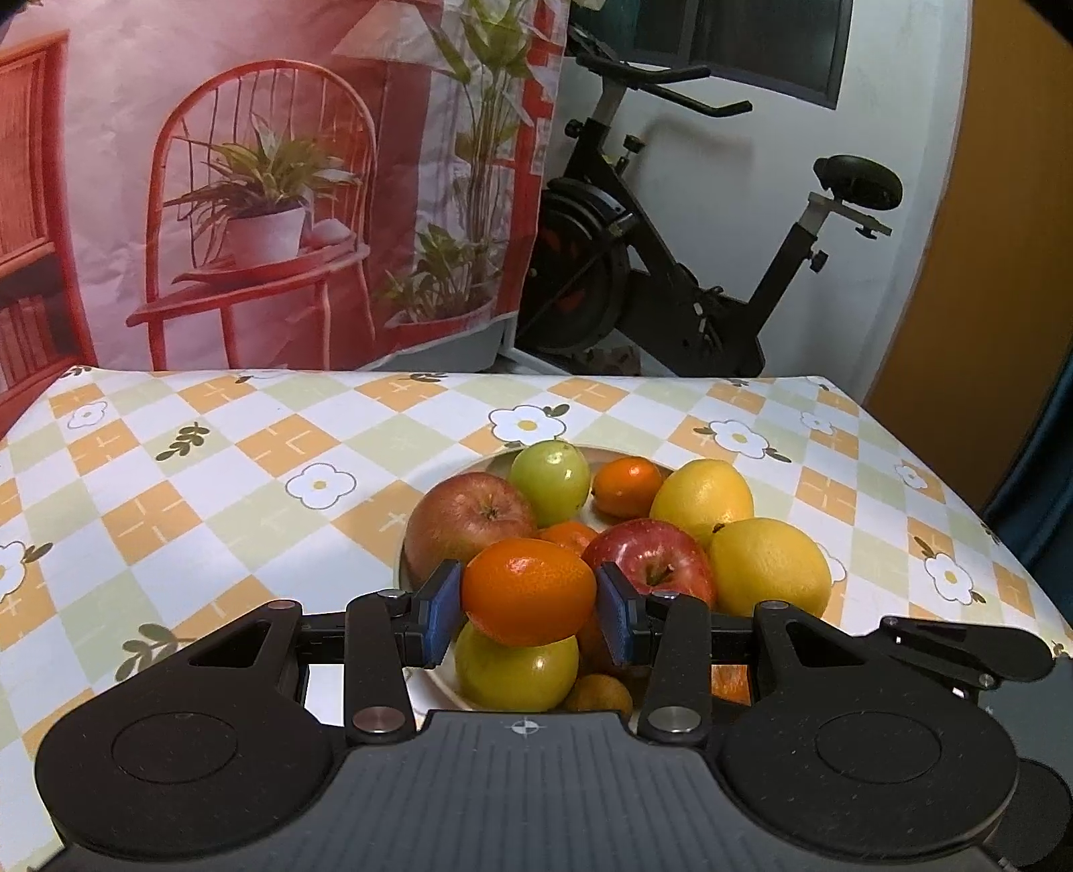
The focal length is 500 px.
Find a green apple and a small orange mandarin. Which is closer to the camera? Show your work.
Green apple: at (553, 476), depth: about 25.9 cm
Small orange mandarin: at (527, 591), depth: about 14.1 cm
Compare the depths: 14.1 < 25.9
Closer: small orange mandarin
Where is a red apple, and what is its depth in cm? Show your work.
Pixel: (471, 510)
Edge pixels: (403, 544), (520, 495)
Size in pixels = sqrt((520 - 403)^2 + (544 - 495)^2) = 127 px
Actual size: about 5.5 cm
Distance from the camera = focal length * actual size / size in pixels = 500 * 5.5 / 127 = 21.7 cm
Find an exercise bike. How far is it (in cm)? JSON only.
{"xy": [583, 292], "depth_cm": 128.9}
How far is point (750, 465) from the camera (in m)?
0.37
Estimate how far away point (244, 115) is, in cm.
51.1
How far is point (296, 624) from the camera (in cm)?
8.9
